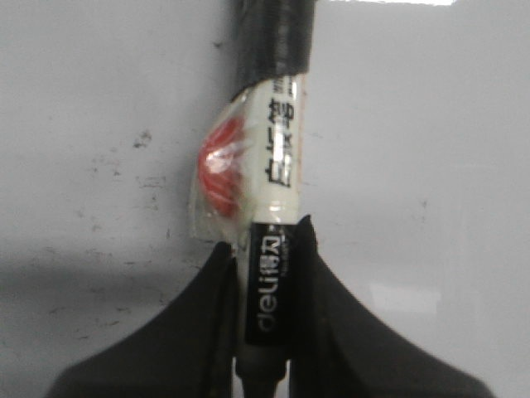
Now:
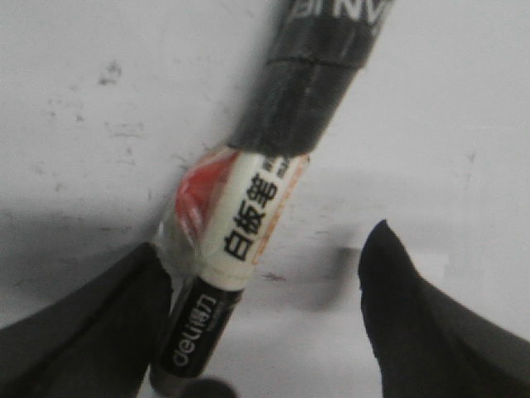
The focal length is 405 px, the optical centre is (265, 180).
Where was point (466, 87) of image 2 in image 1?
[417, 149]
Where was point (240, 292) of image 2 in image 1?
moved
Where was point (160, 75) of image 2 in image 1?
[181, 140]
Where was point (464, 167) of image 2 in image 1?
[421, 211]
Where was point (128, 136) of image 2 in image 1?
[154, 186]
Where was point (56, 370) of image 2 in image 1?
on the gripper
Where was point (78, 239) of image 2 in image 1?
[107, 271]
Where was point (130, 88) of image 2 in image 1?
[157, 150]
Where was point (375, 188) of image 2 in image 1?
[351, 227]
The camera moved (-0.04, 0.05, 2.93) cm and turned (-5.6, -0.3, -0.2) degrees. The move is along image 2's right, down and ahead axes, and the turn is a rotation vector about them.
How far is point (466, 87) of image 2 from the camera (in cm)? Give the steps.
Same point in image 1: (417, 149)
Lens distortion: small
Corrected for the turn = (417, 149) rotated by (5.6, 0.3, 0.2) degrees = (421, 109)
Disparity in x = 421 − 466 = -45 px
Pixels from centre = 421 − 265 = 156 px
Depth = (focal length × move right − pixels from centre × move ahead) / disparity = (405 × (-0.04) − 156 × 2.93) / (-45) = (-16.2 − 457.08) / (-45) = -473.28 / (-45) = 10.5 cm
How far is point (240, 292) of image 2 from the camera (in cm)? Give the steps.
Same point in image 1: it moved, so can't triangulate
Estimated depth ≈ 10.8 cm
